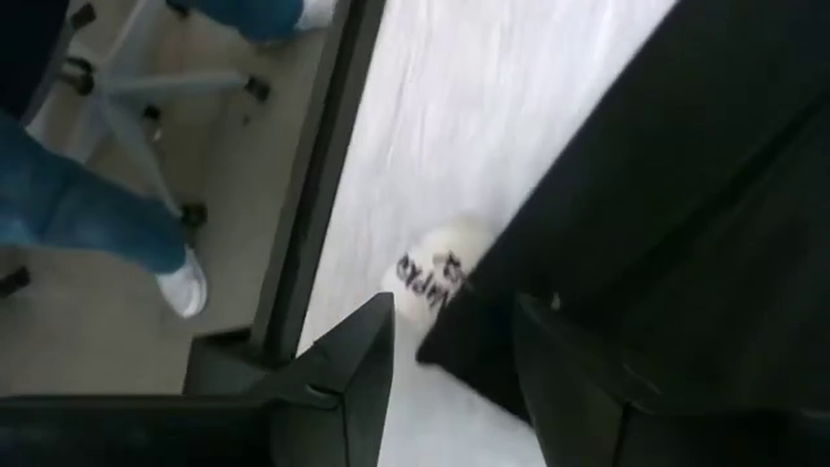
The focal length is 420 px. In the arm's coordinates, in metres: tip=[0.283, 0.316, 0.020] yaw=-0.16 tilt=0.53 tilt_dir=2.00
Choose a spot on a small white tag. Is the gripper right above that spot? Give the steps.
Small white tag: pixel (432, 275)
Going straight down, the gripper lands at: (463, 304)
Gap right in the image ≈ -0.009 m
Gap up in the image ≈ 0.008 m
Image right, in the arm's axes = (cos(yaw), sin(yaw)) = (cos(-0.16), sin(-0.16)) = (0.987, -0.159)
Image up, in the arm's axes = (-sin(yaw), cos(yaw)) = (0.159, 0.987)
Move = gap right × image right + gap up × image up = -0.009 × (0.987, -0.159) + 0.008 × (0.159, 0.987) = (-0.008, 0.009) m
New position = tip + move = (0.283, 0.316) + (-0.008, 0.009) = (0.275, 0.325) m
Distance to move = √((-0.008)² + 0.009²) = 0.012 m
Lined up (within 0.02 m)? 0.012 < 0.02, so yes
